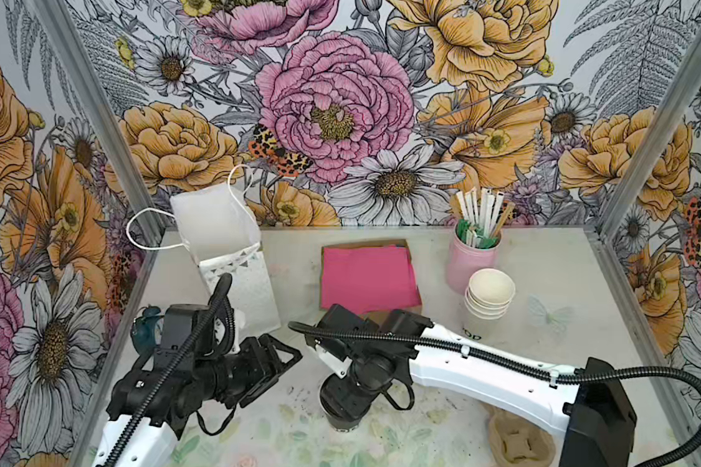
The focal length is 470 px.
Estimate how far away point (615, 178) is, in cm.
116.2
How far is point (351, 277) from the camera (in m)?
1.09
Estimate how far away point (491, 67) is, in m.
0.95
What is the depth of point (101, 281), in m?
1.04
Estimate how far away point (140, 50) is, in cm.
91.4
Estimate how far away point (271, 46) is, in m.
0.92
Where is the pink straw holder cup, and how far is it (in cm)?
(470, 252), 99.5 cm
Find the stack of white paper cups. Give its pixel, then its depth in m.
(488, 293), 0.950 m
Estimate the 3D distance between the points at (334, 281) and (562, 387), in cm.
66.9
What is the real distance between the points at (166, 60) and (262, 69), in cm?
18.5
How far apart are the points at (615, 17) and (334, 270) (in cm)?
74.5
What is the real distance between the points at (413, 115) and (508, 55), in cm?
21.9
